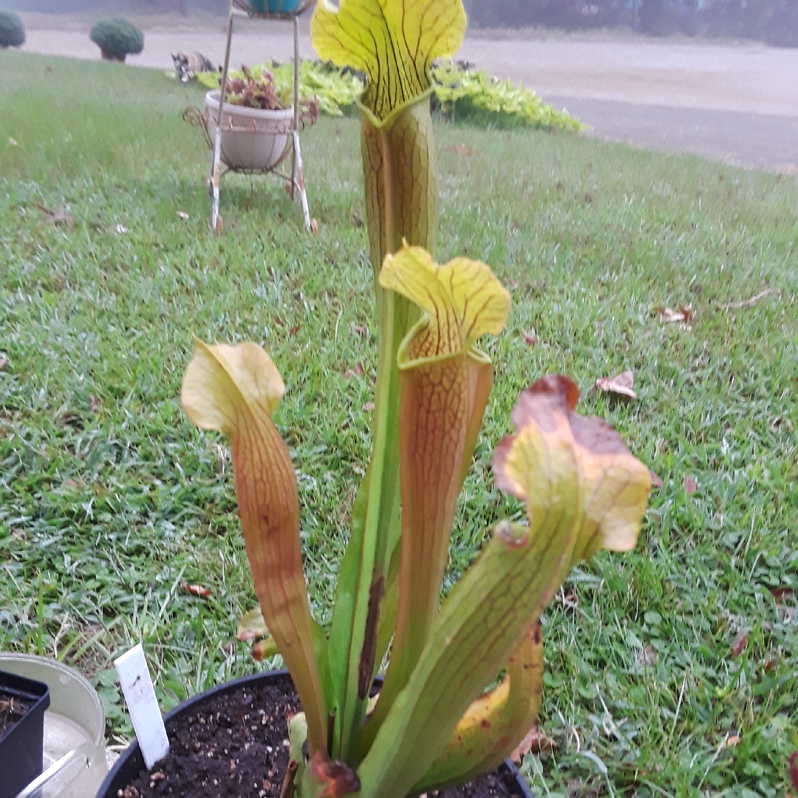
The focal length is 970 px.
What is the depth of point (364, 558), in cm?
66.1
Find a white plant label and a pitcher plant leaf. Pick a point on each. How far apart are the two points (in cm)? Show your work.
White plant label: at (142, 706), depth ≈ 68.8 cm
Pitcher plant leaf: at (261, 501), depth ≈ 63.8 cm
Difference in the image plane ≈ 17.5 cm
Depth difference = 68.8 - 63.8 = 5.0 cm
Straight-line distance = √(difference in the image plane² + depth difference²) = √(17.5² + 5.0²) = 18.2 cm
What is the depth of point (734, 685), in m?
0.818
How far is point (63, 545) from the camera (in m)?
0.882
